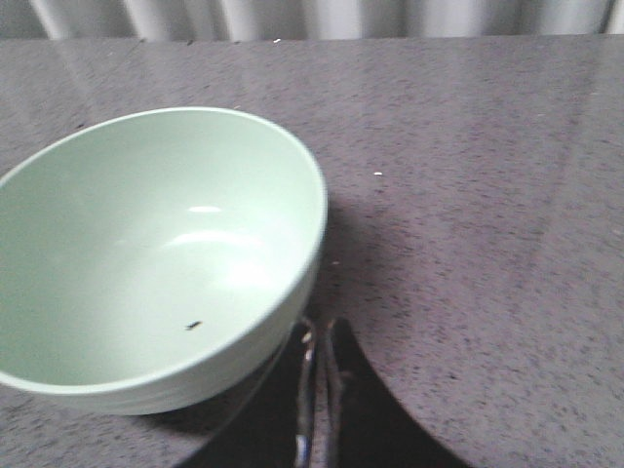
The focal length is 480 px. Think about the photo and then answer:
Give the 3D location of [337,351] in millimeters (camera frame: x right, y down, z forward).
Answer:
(4, 25, 94)

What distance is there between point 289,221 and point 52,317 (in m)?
0.146

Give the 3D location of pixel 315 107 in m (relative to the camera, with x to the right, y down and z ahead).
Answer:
(0.000, -0.115, 0.471)

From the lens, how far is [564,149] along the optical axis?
391 millimetres

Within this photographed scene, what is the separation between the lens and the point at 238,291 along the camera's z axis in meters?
0.311

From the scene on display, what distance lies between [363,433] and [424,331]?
0.231 metres

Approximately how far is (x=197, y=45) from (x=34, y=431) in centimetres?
46.6

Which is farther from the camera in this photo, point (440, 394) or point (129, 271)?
point (129, 271)

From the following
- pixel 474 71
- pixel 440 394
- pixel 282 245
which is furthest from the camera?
pixel 474 71

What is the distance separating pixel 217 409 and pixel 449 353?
5.34 inches

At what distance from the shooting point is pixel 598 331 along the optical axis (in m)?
0.279

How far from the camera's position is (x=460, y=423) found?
0.821ft

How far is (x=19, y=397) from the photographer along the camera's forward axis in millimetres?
283

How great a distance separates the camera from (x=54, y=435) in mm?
265

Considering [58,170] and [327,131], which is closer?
[58,170]

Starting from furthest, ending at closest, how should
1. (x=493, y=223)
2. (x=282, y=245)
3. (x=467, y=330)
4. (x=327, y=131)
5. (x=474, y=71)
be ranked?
(x=474, y=71) → (x=327, y=131) → (x=493, y=223) → (x=282, y=245) → (x=467, y=330)

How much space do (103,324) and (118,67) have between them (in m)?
0.384

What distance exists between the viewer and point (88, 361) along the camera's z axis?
266 millimetres

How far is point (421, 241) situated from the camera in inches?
13.37

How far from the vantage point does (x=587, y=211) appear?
0.344 m

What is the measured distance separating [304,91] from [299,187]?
243mm

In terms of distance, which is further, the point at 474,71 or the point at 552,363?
the point at 474,71

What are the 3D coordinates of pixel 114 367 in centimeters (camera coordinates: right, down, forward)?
(-11.4, 8.1, 27.2)
